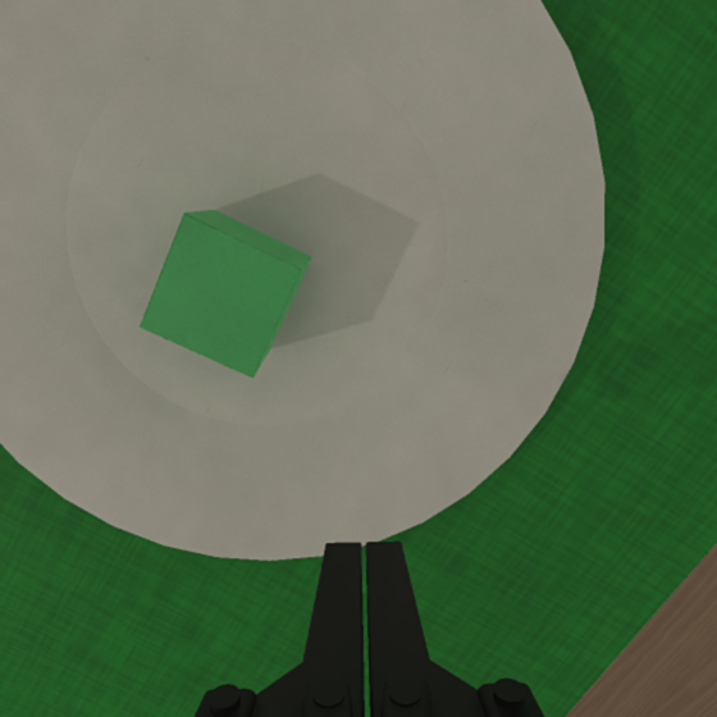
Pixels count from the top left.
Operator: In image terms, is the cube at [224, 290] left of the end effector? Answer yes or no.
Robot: Yes
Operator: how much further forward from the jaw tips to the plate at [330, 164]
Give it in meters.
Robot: About 0.076 m.
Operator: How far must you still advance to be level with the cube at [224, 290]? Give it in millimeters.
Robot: Estimated 43 mm.
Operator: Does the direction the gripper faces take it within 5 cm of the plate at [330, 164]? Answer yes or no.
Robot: No
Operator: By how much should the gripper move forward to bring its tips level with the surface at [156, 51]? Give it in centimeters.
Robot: 7.5 cm.
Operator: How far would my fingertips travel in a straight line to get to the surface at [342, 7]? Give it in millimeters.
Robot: Something like 155 mm.
